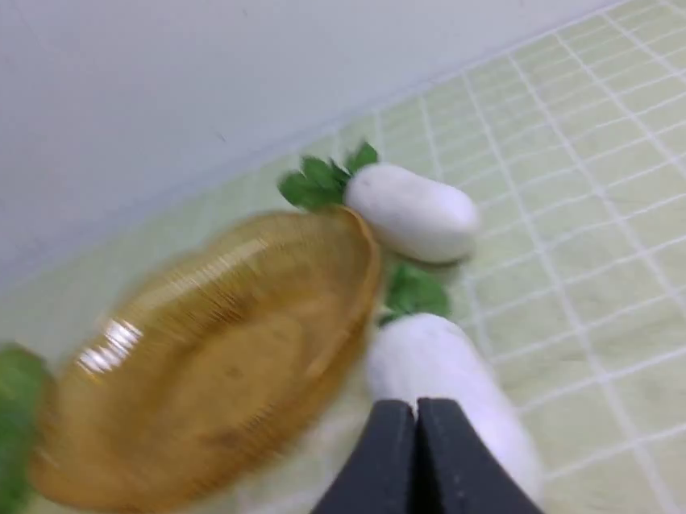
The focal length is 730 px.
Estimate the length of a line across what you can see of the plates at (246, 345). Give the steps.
Real span ~ 24.2 cm
Edges: (30, 475), (380, 265)
Apparent span = sqrt((380 - 30)**2 + (475 - 265)**2) = 408 px
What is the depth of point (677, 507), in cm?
27.2
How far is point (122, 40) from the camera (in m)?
0.734
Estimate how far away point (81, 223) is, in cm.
84.3
